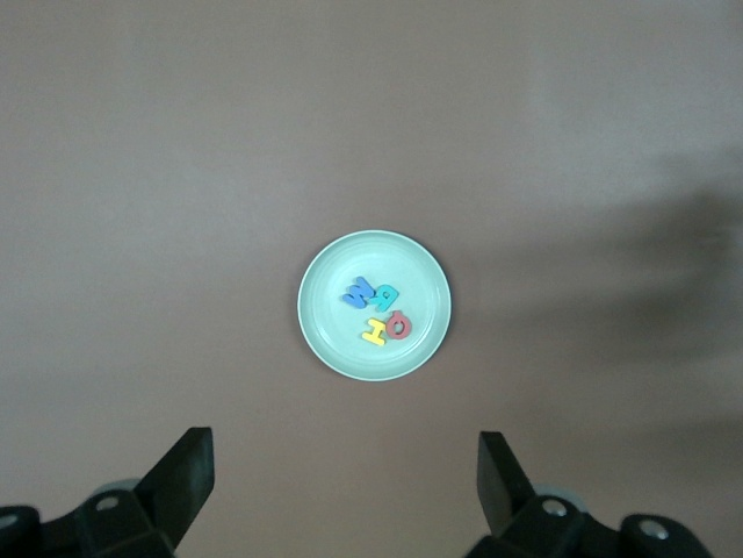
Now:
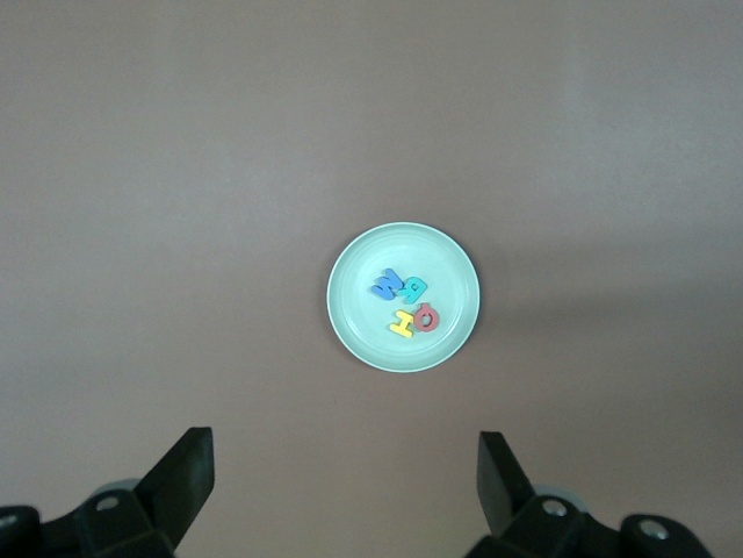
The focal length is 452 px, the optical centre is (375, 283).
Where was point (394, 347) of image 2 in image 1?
[366, 355]
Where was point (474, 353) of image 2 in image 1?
[447, 360]
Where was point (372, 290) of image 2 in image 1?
[343, 298]
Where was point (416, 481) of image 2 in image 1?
[392, 489]
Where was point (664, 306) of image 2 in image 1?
[632, 307]
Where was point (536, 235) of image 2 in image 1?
[506, 240]
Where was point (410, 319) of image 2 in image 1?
[382, 327]
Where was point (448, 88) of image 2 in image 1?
[415, 96]
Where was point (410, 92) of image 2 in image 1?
[377, 100]
